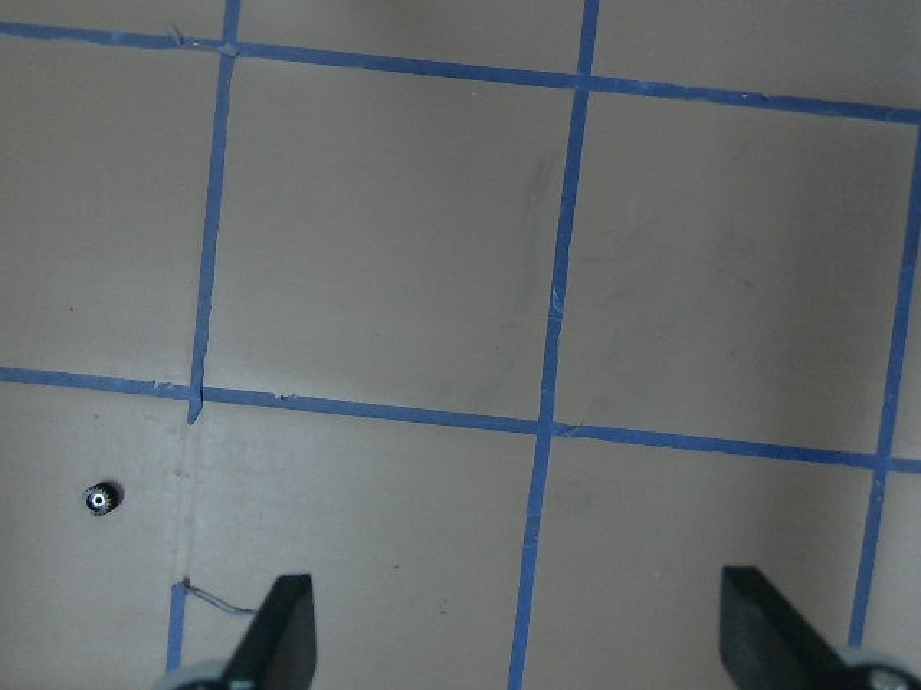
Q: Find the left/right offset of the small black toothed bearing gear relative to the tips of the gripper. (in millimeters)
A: left by 266
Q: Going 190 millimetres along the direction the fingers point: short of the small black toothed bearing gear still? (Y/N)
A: Y
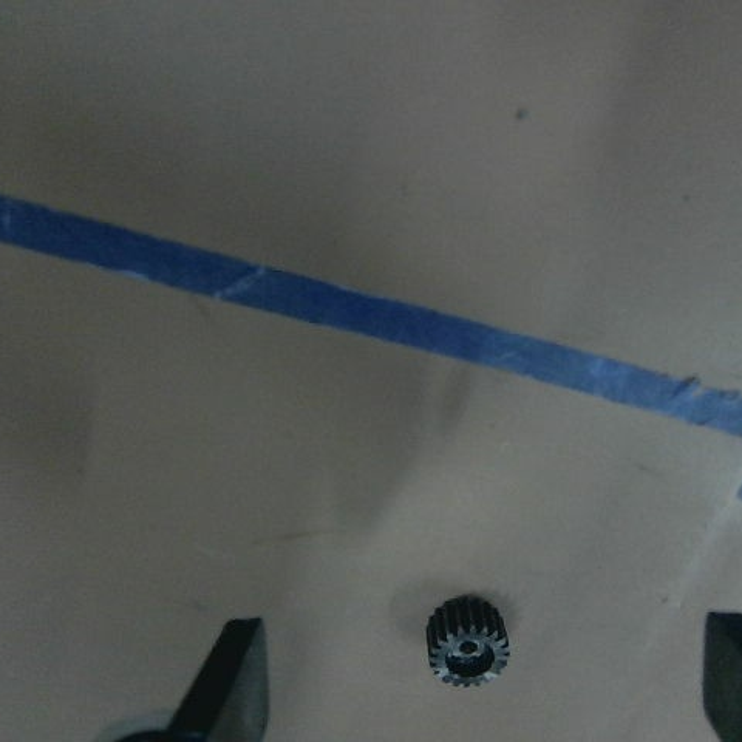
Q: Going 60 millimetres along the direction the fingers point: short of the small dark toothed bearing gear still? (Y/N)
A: N
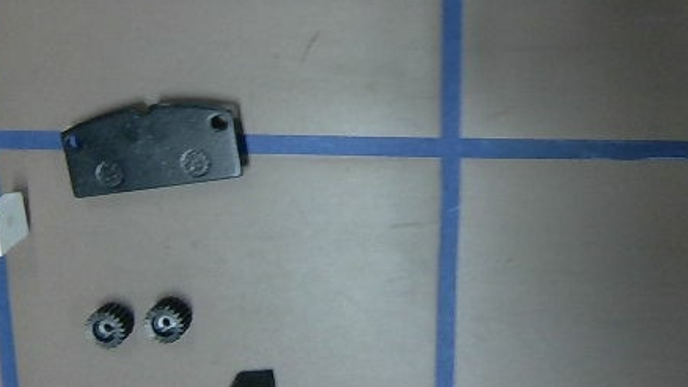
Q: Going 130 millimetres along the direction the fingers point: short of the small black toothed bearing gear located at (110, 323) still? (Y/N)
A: Y
